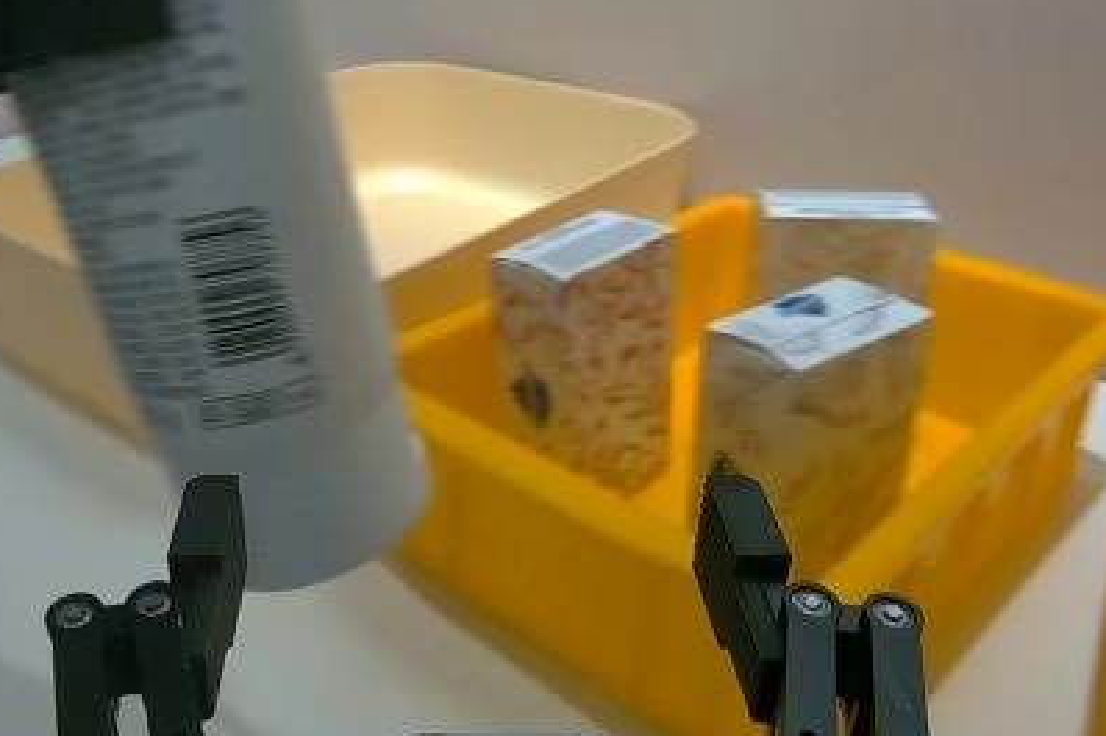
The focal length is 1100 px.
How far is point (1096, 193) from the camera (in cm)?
47.2
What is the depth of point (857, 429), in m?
0.320
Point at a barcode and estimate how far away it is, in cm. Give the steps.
Position in the image: (226, 245)
Opposite edges: (219, 211), (255, 360)
Size in pixels = √((255 − 219)² + (360 − 211)²) = 153 px
Actual size ≈ 2.7 cm
Distance = focal length × actual size / size in pixels = 1100 × 2.7 / 153 = 19.4 cm
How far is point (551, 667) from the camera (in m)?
0.339
